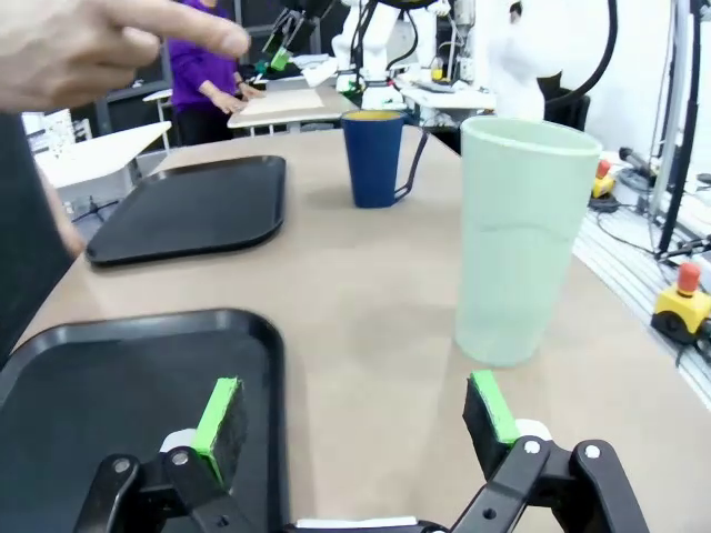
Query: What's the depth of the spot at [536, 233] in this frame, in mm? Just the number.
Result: 209
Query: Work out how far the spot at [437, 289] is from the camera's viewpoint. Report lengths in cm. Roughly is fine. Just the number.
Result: 35
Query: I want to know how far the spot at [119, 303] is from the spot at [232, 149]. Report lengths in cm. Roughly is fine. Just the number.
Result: 56
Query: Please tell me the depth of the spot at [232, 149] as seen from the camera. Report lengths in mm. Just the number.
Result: 822
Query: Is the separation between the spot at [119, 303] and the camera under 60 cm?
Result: yep
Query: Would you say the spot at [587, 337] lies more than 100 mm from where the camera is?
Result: yep
